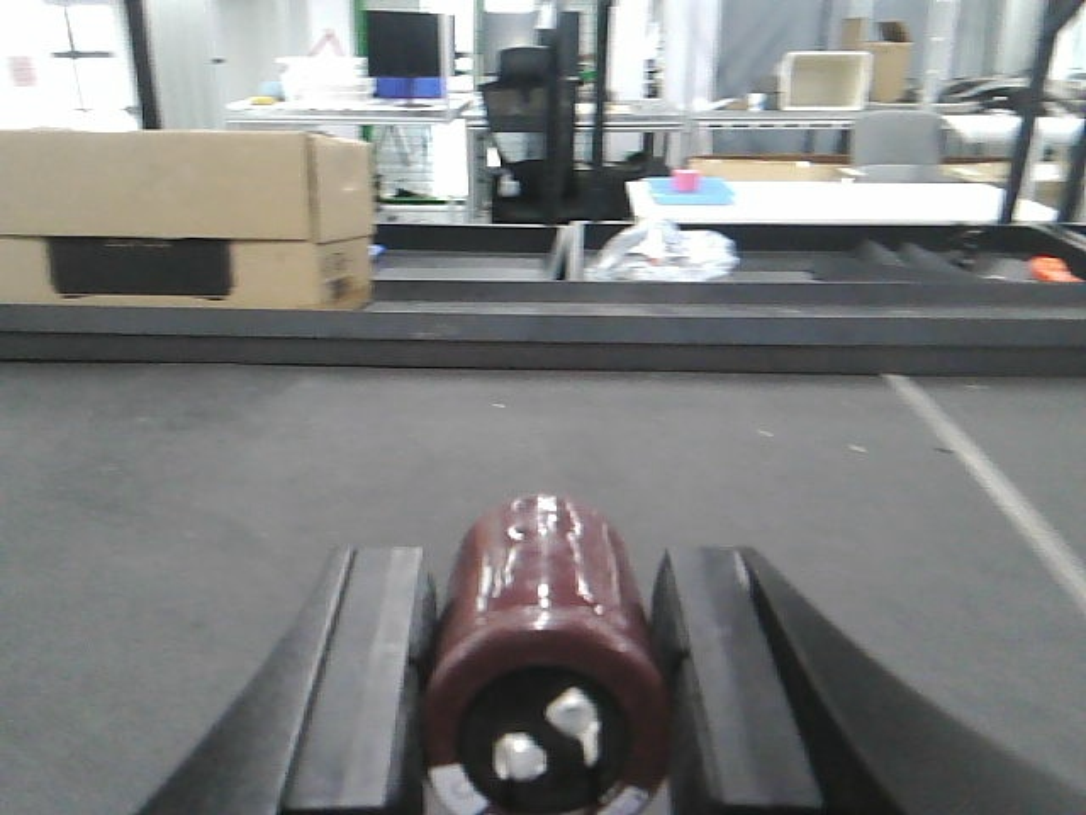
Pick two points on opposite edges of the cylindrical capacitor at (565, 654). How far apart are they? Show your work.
Physical size: about 2.4 cm
Opposite edges: (435, 654), (655, 654)
Size in the image = 655 - 435 = 220 px
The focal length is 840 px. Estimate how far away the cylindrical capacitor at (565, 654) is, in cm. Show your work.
Depth = focal length * physical size / size in the image = 840 * 2.4 / 220 = 9.2 cm
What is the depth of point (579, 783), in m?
0.09
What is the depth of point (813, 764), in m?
0.08
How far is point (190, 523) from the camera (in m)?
0.74
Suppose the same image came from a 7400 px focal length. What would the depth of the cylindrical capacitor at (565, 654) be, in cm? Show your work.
Depth = focal length * physical size / size in the image = 7400 * 2.4 / 220 = 80.7 cm
